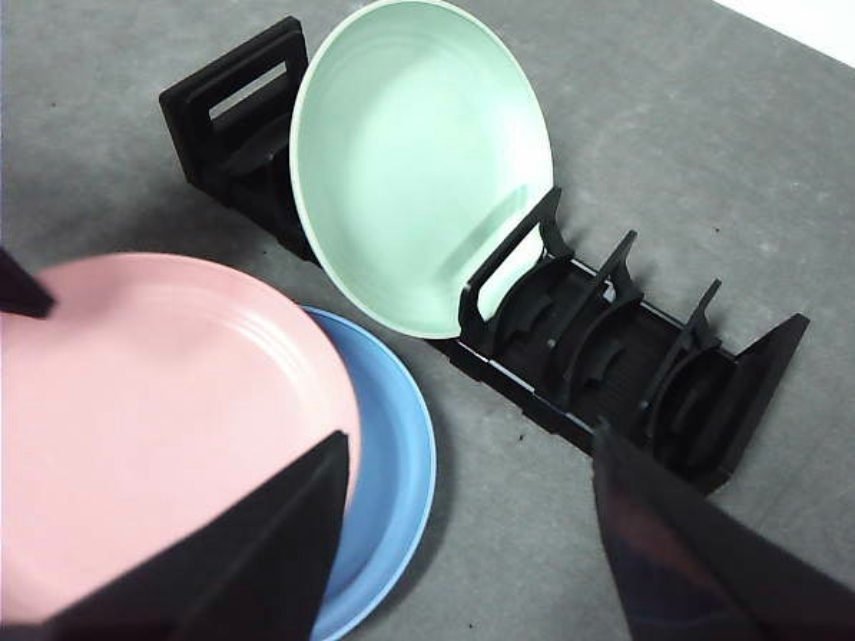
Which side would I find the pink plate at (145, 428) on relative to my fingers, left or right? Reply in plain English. Pretty sure it's left.
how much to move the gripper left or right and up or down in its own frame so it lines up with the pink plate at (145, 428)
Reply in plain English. Move the gripper 158mm to the left and 102mm down.
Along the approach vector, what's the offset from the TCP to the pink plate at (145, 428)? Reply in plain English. 167mm along the approach axis.
